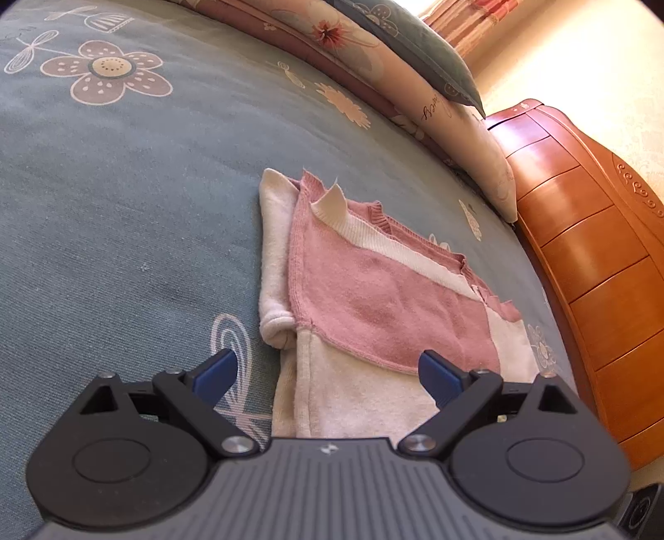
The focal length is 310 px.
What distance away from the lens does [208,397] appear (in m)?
0.10

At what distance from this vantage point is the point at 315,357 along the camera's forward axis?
0.569 ft

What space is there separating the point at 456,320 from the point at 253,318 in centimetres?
24.1

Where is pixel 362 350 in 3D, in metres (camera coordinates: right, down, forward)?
(0.024, 0.049, 0.217)

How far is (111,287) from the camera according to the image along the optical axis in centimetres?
14.3

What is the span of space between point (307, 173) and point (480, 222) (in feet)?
2.08

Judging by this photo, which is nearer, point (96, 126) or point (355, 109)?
point (96, 126)

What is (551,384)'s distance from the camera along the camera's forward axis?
0.08m

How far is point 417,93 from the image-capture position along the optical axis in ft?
2.21

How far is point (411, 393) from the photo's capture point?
0.770 feet

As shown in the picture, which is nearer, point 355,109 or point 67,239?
point 67,239

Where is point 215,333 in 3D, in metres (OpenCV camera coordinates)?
(-0.067, 0.031, 0.173)

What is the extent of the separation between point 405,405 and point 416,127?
2.621 feet

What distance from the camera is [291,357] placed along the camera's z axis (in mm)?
183

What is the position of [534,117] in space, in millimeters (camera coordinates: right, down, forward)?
(1086, -865, 1197)

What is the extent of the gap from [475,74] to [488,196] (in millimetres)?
1640

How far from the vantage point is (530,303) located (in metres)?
0.70

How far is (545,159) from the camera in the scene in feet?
3.53

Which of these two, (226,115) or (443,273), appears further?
(443,273)

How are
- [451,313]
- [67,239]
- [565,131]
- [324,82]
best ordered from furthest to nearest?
1. [565,131]
2. [324,82]
3. [451,313]
4. [67,239]

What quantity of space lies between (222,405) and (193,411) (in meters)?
0.09

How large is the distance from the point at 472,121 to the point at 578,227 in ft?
1.88

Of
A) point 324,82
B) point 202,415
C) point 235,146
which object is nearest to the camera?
point 202,415
